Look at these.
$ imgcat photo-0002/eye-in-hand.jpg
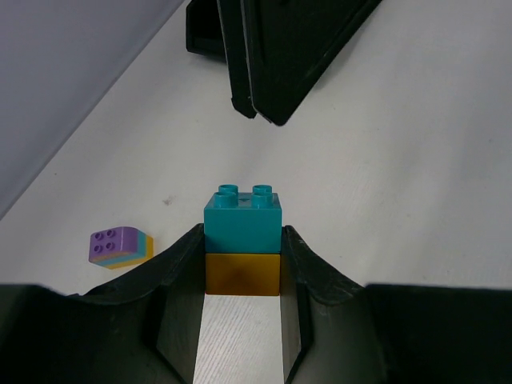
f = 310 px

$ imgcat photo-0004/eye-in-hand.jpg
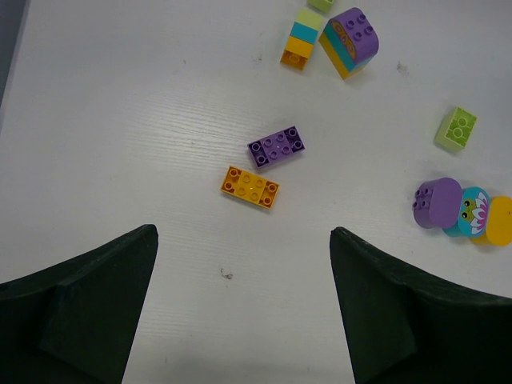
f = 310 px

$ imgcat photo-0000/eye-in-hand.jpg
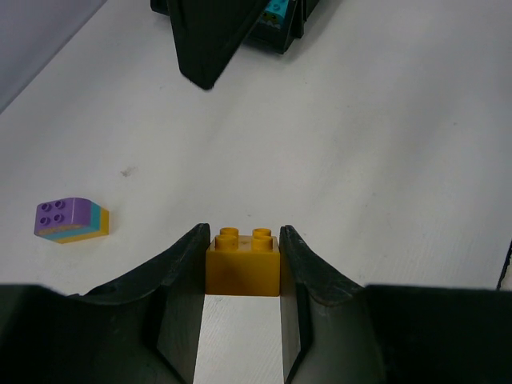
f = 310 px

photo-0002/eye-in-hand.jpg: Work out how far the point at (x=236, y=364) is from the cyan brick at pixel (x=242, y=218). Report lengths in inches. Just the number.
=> 10.8
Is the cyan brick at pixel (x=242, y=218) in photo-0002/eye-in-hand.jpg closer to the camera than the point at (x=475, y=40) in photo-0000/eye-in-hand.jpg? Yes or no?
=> Yes
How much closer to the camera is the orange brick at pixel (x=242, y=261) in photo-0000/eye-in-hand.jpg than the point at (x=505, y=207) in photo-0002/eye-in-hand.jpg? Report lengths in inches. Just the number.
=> 8.4
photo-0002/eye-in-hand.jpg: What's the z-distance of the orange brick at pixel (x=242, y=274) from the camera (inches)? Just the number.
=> 5.1
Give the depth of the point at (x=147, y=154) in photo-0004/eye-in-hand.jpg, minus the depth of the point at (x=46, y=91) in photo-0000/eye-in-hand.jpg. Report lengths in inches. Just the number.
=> -4.6
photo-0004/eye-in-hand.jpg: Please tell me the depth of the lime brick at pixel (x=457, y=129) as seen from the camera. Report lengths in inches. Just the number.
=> 15.6
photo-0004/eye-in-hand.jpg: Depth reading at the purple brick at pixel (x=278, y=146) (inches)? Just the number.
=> 14.5
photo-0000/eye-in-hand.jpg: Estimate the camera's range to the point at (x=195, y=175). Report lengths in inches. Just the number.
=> 15.8
